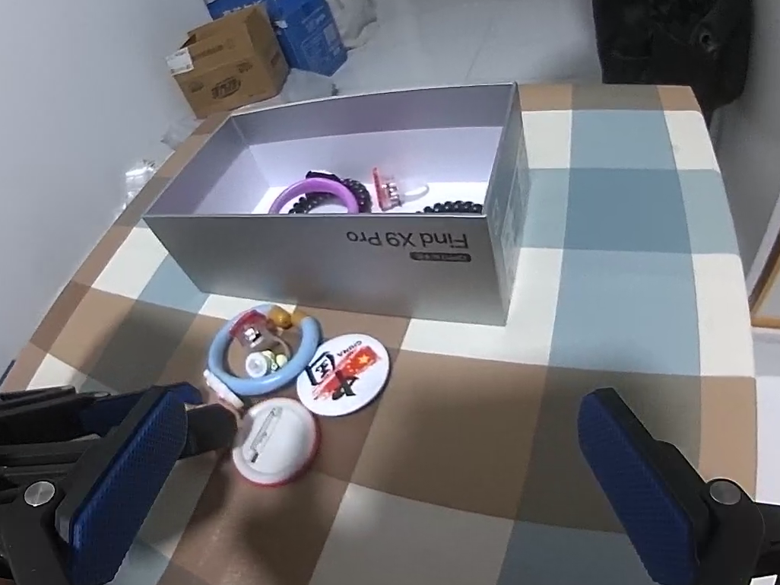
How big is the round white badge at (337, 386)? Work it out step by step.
Real size ≈ 4.1 cm
Opposite edges: (318, 415), (372, 338)
Apparent size = sqrt((372 - 318)^2 + (415 - 338)^2) = 94 px
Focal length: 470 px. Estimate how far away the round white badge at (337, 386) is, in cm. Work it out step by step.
Depth = focal length * real size / apparent size = 470 * 4.1 / 94 = 20.5 cm
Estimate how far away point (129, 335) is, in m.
0.258
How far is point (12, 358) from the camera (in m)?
0.814
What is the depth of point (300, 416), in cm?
18.7
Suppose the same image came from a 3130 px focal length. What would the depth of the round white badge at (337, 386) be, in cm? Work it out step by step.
Depth = focal length * real size / apparent size = 3130 * 4.1 / 94 = 136.5 cm
